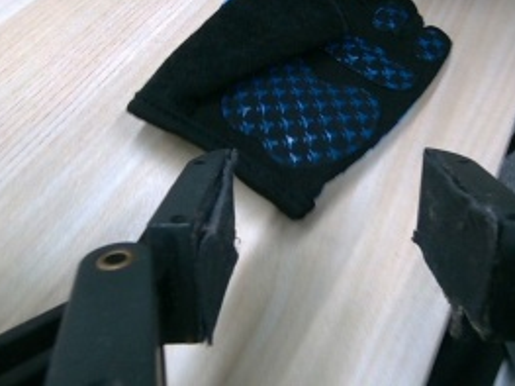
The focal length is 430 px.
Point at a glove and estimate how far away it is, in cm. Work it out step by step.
Position in the image: (296, 77)
Edges: (222, 7), (366, 151)
Span in pixels = sqrt((366 - 222)**2 + (151 - 7)**2) = 204 px
Real span ~ 7.4 cm
Depth = focal length * real span / span in pixels = 430 * 7.4 / 204 = 15.6 cm
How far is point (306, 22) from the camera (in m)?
0.159
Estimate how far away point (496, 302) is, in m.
0.073
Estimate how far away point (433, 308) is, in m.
0.131
